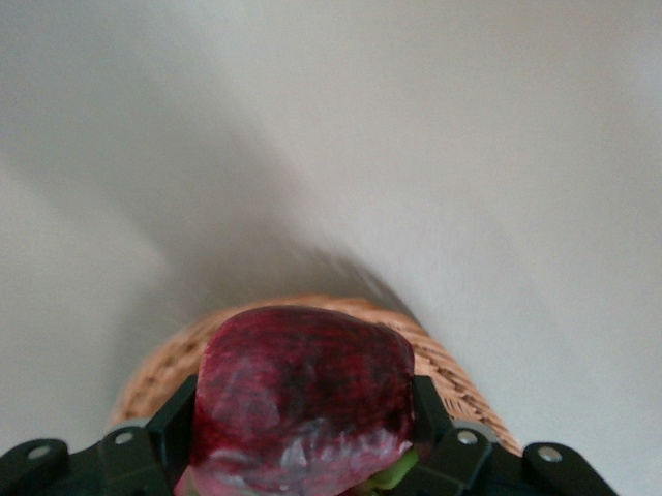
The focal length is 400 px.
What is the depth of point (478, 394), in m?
0.262
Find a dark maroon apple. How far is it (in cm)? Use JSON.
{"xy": [304, 410], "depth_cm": 11.8}
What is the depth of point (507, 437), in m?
0.273
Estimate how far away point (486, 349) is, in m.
0.325
